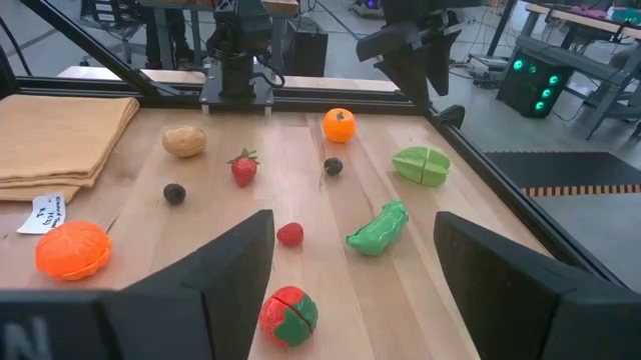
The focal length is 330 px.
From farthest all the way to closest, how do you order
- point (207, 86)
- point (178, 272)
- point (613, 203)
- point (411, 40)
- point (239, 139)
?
point (613, 203) → point (207, 86) → point (239, 139) → point (411, 40) → point (178, 272)

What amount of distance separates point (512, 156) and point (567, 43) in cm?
203.0

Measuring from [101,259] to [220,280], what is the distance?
0.277 m

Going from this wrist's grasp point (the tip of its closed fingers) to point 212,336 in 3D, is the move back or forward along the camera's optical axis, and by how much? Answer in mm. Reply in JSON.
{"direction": "back", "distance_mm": 45}

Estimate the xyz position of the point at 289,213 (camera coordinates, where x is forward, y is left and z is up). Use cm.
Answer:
(37.9, 3.4, -4.3)

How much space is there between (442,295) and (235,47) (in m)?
0.453

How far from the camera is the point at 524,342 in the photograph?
0.212 ft

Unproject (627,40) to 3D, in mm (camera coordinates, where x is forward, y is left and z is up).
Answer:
(2919, -2812, 1245)

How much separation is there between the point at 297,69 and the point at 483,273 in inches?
94.19

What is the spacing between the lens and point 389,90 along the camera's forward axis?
0.713 m

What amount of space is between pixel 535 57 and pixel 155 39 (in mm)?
3142

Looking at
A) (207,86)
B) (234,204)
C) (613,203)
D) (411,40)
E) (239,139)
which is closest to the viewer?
(411,40)

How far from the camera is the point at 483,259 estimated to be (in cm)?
7.7

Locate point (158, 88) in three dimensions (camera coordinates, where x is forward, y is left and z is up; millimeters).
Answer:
(542, 271, 150)

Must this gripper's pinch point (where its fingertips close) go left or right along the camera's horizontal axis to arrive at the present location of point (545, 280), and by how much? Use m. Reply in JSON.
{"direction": "right", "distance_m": 0.033}

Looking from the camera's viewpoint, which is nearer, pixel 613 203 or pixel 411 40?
pixel 411 40

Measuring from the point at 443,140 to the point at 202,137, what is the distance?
15.83 inches

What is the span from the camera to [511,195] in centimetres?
43.4

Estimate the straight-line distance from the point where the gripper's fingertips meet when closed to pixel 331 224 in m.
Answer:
0.264

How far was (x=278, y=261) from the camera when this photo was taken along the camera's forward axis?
320 mm

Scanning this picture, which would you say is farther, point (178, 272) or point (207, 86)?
point (207, 86)

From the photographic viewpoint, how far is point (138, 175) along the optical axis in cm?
40.2

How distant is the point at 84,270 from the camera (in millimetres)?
269

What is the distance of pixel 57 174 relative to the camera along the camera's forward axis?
35.3 centimetres

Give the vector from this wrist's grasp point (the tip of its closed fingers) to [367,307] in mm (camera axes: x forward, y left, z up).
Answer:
(179, -32, -99)

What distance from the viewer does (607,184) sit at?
2.170 metres
